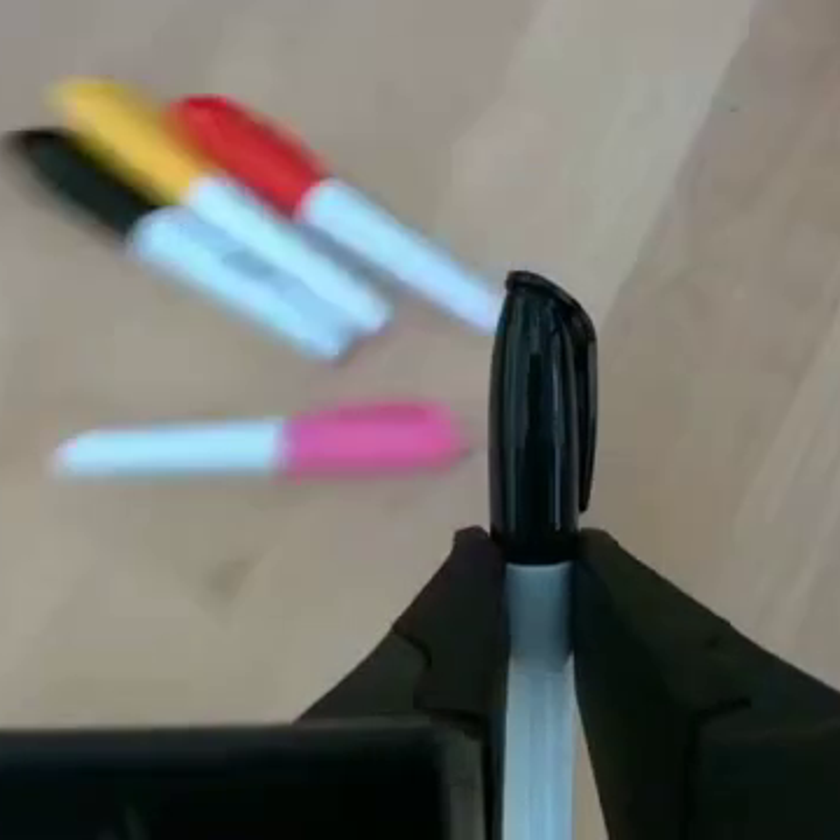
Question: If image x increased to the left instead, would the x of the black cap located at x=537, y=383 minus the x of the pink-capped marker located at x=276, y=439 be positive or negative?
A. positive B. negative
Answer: B

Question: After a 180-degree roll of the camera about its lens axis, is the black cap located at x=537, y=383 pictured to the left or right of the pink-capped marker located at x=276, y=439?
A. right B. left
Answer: B

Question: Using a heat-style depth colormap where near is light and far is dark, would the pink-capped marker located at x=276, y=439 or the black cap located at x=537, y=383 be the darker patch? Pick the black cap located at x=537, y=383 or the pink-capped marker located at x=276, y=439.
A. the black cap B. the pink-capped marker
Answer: B

